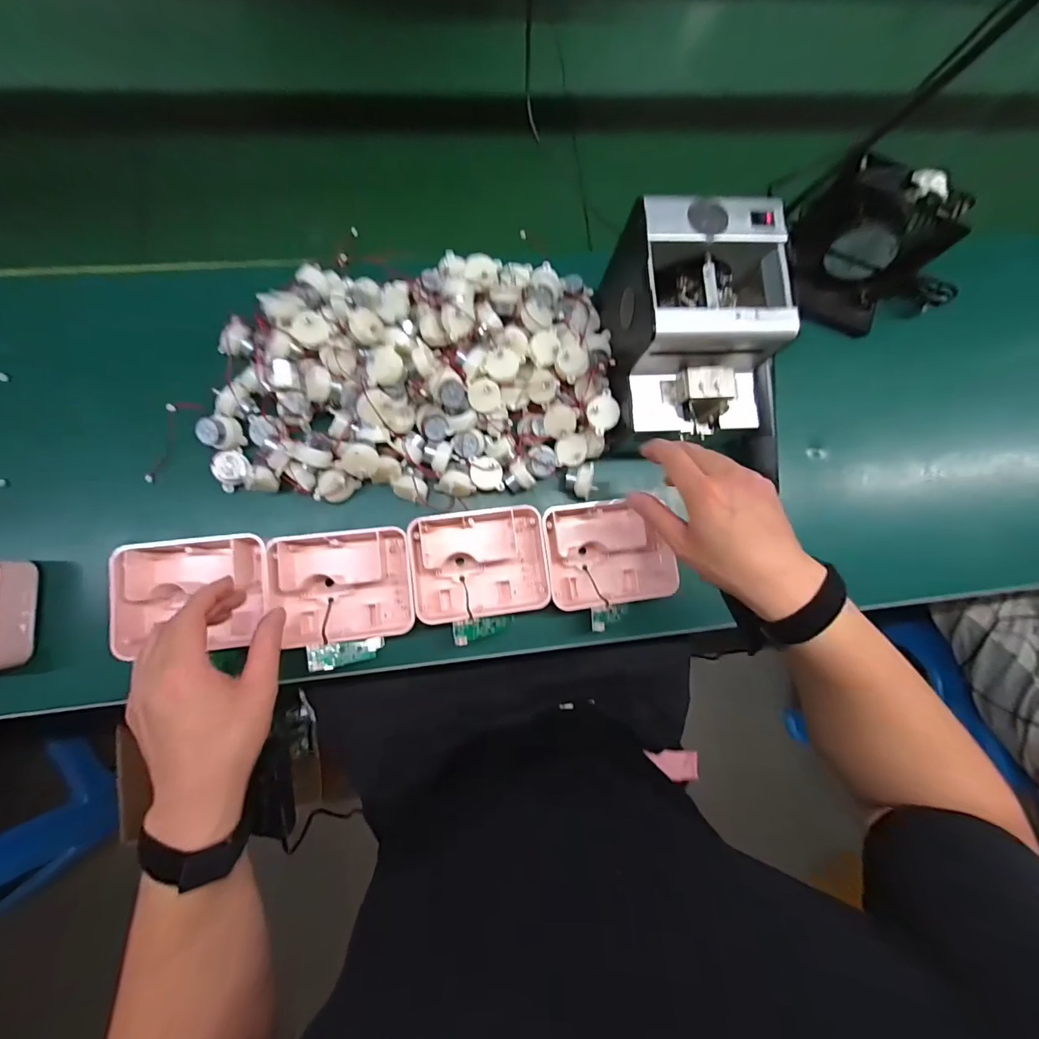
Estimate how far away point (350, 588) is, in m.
0.400
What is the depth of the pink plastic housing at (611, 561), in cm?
45.2
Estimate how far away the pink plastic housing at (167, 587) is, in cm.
41.5
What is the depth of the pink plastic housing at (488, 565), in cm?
43.8
